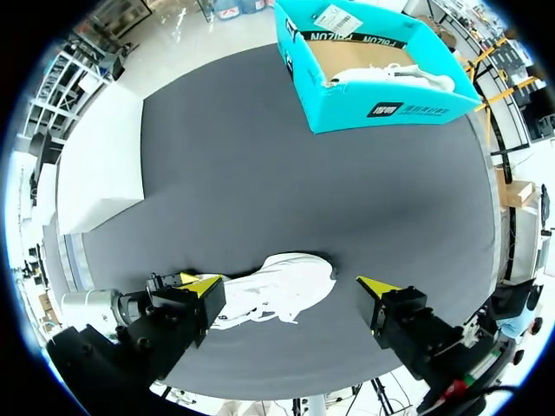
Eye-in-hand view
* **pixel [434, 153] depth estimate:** 322 millimeters.
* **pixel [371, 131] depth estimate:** 321 millimeters.
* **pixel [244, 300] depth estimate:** 235 millimeters.
